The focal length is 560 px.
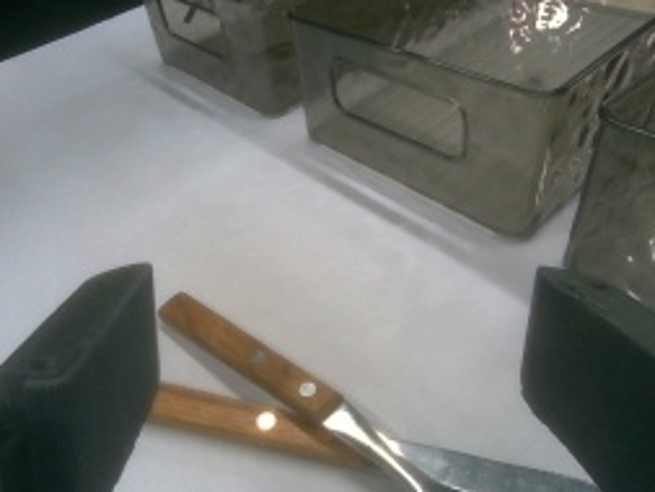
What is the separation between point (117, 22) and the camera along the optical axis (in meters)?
0.526

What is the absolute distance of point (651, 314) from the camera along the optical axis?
8.4 cm

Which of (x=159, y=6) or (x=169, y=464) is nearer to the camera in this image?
(x=169, y=464)

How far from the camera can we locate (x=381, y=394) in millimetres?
216

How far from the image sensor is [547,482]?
7.29 inches

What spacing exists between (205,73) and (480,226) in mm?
235

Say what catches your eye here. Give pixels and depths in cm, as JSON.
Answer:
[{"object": "wooden-handled fork", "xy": [324, 410], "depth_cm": 19.1}, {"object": "wooden-handled knife", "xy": [226, 418], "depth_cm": 20.1}]

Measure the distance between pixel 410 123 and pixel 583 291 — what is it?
0.214 metres

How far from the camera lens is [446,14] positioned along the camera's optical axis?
0.408 m

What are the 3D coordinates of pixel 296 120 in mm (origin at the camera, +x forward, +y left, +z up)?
(367, 21, 81)

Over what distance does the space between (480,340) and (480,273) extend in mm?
38

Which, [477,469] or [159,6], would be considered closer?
[477,469]

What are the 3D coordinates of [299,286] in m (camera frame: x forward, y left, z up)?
(0.261, 0.014, -0.019)

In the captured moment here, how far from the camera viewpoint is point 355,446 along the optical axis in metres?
0.189

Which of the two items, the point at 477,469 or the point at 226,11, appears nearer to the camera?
the point at 477,469

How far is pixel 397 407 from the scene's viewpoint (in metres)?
0.211

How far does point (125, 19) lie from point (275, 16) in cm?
26.9

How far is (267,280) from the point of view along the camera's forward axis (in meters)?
0.266
